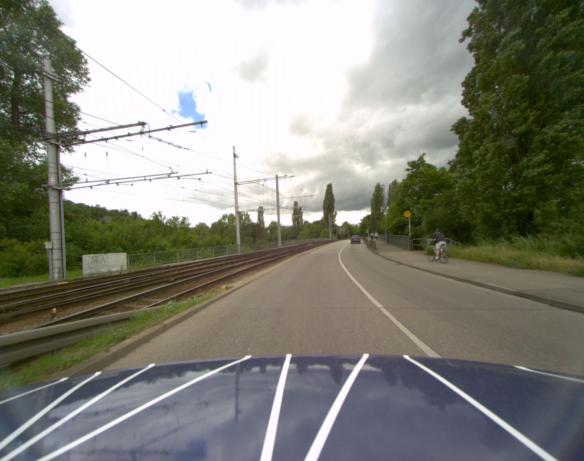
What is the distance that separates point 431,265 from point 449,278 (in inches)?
129

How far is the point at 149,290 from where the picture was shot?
9045 millimetres

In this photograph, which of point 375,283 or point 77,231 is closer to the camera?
point 375,283

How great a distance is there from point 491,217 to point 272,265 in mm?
13788

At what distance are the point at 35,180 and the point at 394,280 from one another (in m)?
26.1

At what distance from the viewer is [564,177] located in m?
11.1

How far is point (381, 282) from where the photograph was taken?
8.39 meters

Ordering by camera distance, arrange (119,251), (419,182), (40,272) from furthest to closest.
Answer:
(419,182)
(119,251)
(40,272)

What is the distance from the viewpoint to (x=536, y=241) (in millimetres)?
11148

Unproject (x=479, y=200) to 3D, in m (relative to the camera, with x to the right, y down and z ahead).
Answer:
(12.17, -1.91, 15.09)

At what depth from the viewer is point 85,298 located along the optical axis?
329 inches

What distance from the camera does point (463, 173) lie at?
15.9 metres

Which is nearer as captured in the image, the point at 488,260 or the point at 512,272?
the point at 512,272

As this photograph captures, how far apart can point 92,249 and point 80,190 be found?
10.5 meters

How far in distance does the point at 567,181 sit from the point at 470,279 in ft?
31.1

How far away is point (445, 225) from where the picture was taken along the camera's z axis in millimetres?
19303

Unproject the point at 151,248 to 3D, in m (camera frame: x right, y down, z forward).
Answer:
(-14.46, 1.87, 23.24)

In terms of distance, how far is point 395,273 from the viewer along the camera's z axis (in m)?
10.3

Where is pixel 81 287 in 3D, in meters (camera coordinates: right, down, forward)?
(-10.06, 2.73, 10.64)

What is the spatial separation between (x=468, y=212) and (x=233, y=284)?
15.7m

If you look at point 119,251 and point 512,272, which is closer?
point 512,272

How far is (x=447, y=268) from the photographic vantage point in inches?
413

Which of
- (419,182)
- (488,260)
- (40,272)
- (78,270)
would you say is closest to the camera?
(488,260)
